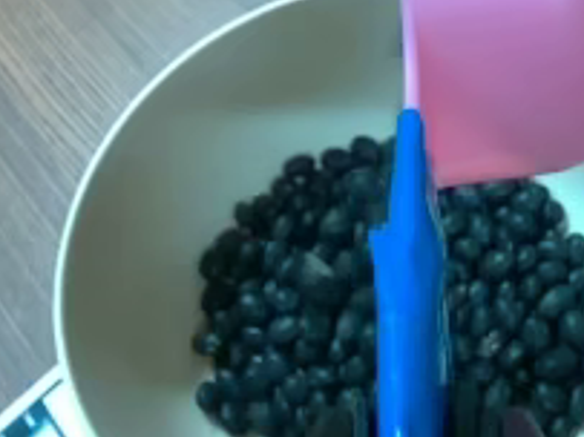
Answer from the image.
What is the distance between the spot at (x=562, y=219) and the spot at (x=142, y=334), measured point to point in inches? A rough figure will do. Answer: ~5 inches
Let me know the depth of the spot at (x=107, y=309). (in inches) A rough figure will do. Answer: It's about 10 inches away.
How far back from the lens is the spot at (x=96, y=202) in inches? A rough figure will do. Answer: 10 inches from the camera.
